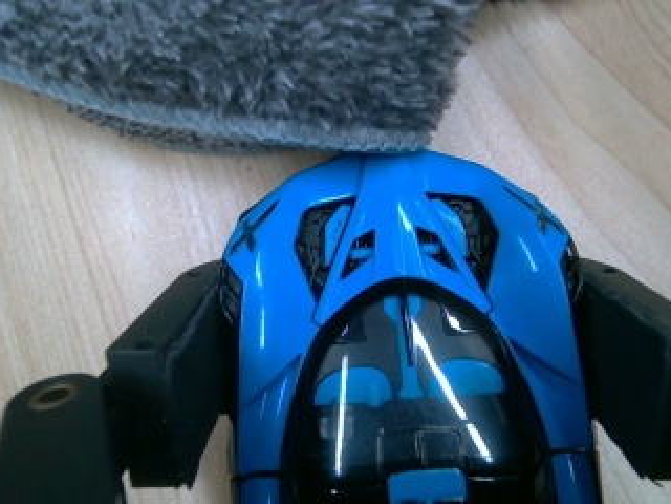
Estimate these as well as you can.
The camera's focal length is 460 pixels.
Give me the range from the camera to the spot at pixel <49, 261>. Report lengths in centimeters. 11.1
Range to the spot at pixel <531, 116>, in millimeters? 112
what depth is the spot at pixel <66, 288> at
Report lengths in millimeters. 110
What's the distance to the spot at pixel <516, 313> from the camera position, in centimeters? 7.4
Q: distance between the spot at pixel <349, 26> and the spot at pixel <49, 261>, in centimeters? 8.8
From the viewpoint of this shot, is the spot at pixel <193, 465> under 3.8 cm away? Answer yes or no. No
